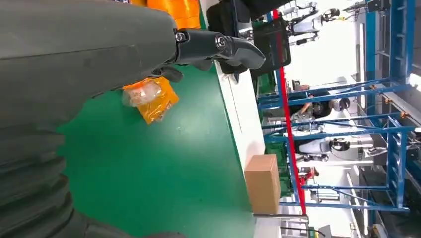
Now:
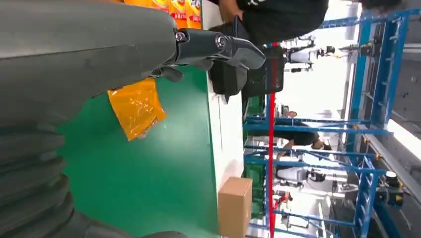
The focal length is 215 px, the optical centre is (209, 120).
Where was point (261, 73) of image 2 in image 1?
[265, 49]
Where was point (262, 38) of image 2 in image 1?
[262, 8]
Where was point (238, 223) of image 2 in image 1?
[269, 197]
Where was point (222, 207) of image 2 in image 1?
[251, 185]
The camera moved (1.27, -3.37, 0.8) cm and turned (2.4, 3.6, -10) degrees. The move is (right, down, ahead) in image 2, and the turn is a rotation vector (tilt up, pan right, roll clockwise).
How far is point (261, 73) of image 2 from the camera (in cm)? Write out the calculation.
Same point in image 1: (265, 49)
Lens distortion: small
Without the rotation = (265, 49) rotated by (-2.4, -3.6, 10) degrees = (261, 69)
Shift in y = 69 - 73 = -4 px, too small to triangulate
Depth by eye ≈ 202.1 cm
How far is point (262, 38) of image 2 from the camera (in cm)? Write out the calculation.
Same point in image 1: (262, 8)
Lens distortion: small
Without the rotation = (262, 8) rotated by (-2.4, -3.6, 10) degrees = (264, 30)
Shift in y = 30 - 38 = -8 px, too small to triangulate
Depth by eye ≈ 82.3 cm
